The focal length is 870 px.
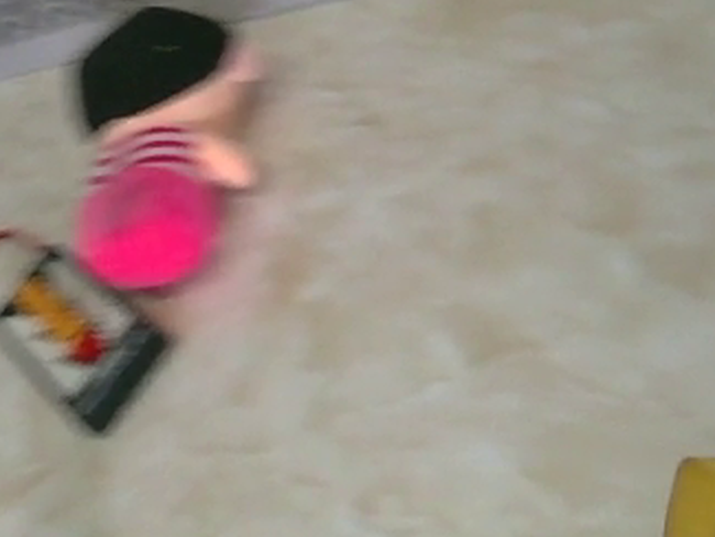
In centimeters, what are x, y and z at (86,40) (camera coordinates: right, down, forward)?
(-22.6, -19.0, 69.8)

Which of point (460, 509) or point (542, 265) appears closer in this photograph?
point (460, 509)

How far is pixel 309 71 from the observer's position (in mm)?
557

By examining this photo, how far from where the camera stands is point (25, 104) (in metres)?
0.74

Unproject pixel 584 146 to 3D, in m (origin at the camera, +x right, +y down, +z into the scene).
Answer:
(0.109, -0.060, 0.421)

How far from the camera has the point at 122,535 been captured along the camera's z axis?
0.44 metres

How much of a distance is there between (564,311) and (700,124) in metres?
0.11

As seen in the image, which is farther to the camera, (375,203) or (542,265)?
(375,203)

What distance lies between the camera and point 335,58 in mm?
551

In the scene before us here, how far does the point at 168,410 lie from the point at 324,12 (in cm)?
28.6

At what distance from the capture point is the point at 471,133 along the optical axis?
46.1 centimetres

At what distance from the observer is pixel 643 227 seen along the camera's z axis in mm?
384

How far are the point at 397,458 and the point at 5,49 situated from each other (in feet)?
1.82

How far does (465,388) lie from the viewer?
390 millimetres

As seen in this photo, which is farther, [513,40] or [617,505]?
[513,40]

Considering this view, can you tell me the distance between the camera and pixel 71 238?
0.60 m

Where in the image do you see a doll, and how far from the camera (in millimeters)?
(157, 168), 481 millimeters

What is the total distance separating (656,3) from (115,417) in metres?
0.36
